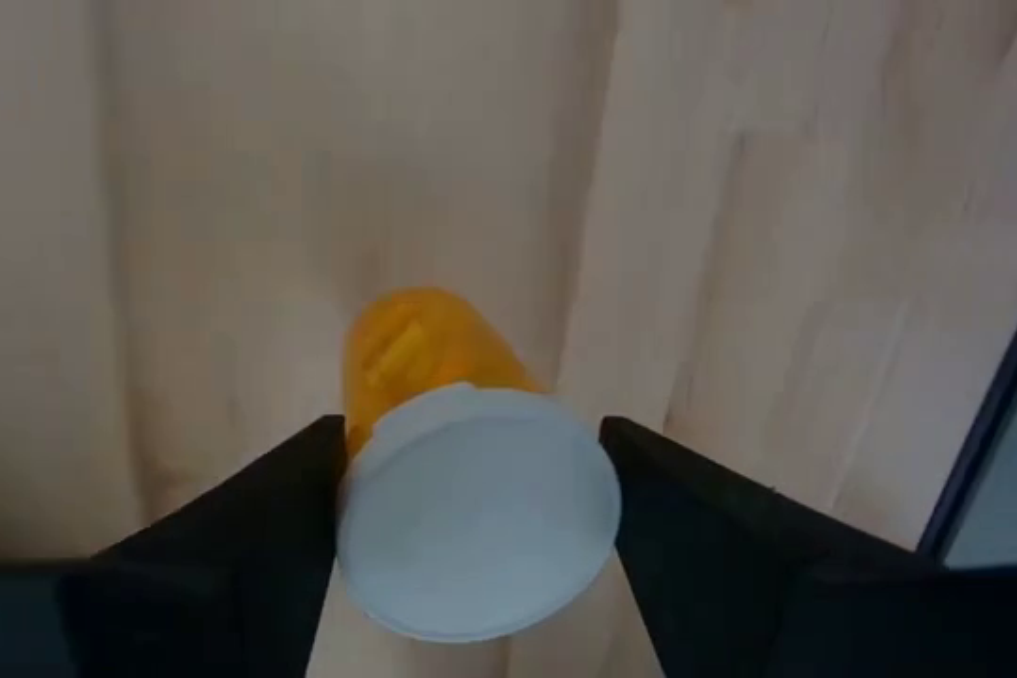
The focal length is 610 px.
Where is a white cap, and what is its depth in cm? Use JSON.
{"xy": [483, 501], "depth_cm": 8.9}
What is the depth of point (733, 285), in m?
0.211
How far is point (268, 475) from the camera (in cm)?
7.9
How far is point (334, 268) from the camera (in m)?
0.180
